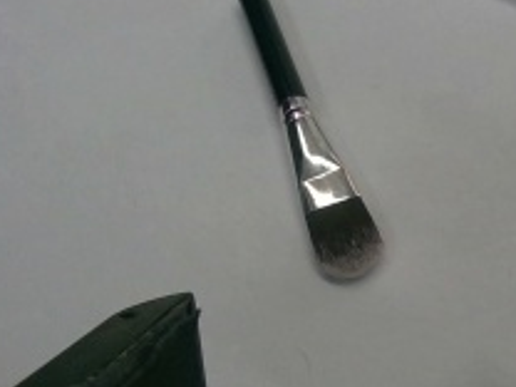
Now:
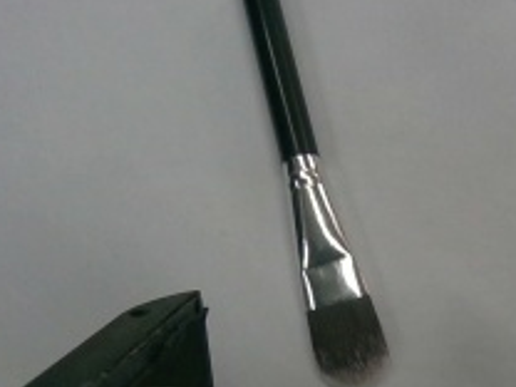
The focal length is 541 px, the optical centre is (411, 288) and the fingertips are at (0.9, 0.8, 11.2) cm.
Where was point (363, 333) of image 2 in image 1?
[357, 226]
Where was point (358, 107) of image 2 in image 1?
[339, 66]
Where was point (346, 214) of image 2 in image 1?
[335, 139]
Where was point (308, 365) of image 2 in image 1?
[309, 261]
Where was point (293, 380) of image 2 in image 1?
[295, 280]
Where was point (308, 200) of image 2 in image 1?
[301, 127]
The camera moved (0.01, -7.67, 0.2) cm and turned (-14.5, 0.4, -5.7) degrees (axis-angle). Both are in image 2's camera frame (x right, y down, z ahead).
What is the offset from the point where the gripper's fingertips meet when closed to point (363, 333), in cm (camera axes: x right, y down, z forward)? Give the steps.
Match in image 1: (357, 226)
Lens distortion: small
With the camera's turn undone = (357, 226) rotated by (14.5, -0.4, 5.7) degrees = (363, 74)
Parallax in y = 74 − 333 = -259 px
Pixels from centre = 74 − 288 = -214 px
Depth = (focal length × move down − pixels from centre × move ahead) / parallax = (541 × (-7.67) − (-214) × 0.2) / (-259) = (-4149.47 − (-42.8)) / (-259) = -4106.67 / (-259) = 15.9 cm
Right of the camera = (x − centre x) × depth / focal length = (363 − 411) × 15.9 / 541 = -1.4 cm
Down from the camera = (y − centre y) × depth / focal length = (333 − 288) × 15.9 / 541 = 1.3 cm
Offset = (right, down, depth) − fingertips = (-1.4, 1.3, 15.9) − (0.9, 0.8, 11.2) = (-2.3, 0.5, 4.7) cm
Between the fingers? no
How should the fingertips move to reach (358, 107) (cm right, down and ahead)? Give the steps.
Match in image 1: (339, 66)
Lens distortion: small
With the camera's turn undone = (339, 66) rotated by (14.5, -0.4, 5.7) degrees = (357, -125)
Parallax in y = -125 − 107 = -232 px
Pixels from centre = -125 − 288 = -413 px
Depth = (focal length × move down − pixels from centre × move ahead) / parallax = (541 × (-7.67) − (-413) × 0.2) / (-232) = (-4149.47 − (-82.6)) / (-232) = -4066.87 / (-232) = 17.5 cm
Right of the camera = (x − centre x) × depth / focal length = (358 − 411) × 17.5 / 541 = -1.7 cm
Down from the camera = (y − centre y) × depth / focal length = (107 − 288) × 17.5 / 541 = -5.9 cm
Offset = (right, down, depth) − fingertips = (-1.7, -5.9, 17.5) − (0.9, 0.8, 11.2) = (-2.6, -6.7, 6.3) cm
Between the fingers? no
